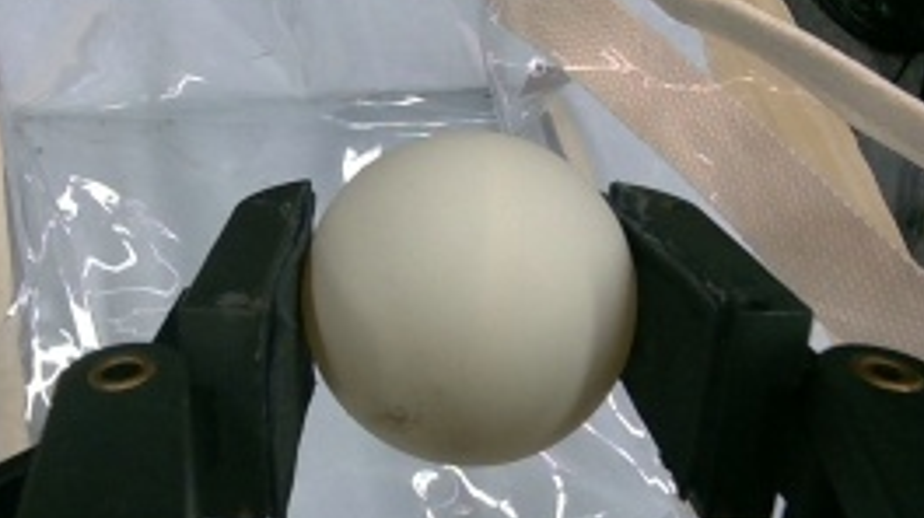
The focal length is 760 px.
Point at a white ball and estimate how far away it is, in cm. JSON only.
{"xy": [505, 309], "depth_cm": 7.8}
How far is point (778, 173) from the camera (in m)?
0.192
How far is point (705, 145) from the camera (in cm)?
20.6
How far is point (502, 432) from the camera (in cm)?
8.1
